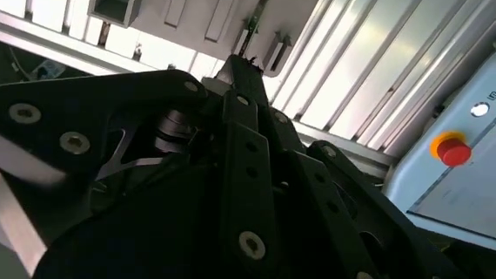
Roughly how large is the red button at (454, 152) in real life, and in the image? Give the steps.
True size ≈ 2.9 cm
Edges: (454, 139), (454, 166)
Size in pixels = 166 - 139 = 27 px
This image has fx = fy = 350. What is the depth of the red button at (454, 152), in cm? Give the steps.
Depth = focal length · true size / size in pixels = 350 · 2.9 / 27 = 37.6 cm
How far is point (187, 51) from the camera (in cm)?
37.5
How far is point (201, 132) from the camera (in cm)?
11.2
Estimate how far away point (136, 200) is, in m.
0.070
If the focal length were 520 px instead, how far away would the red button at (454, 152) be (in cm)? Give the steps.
Depth = focal length · true size / size in pixels = 520 · 2.9 / 27 = 55.9 cm
